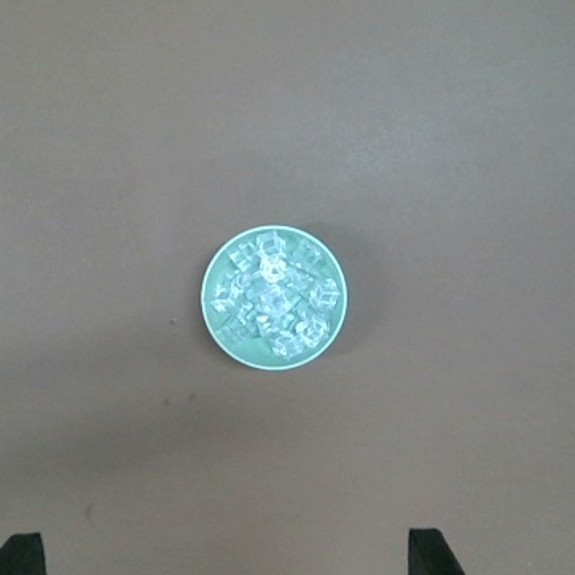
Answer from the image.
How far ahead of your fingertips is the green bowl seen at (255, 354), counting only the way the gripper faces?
Approx. 42.9 centimeters.
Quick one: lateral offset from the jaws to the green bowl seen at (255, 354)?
Around 0.3 centimeters right.
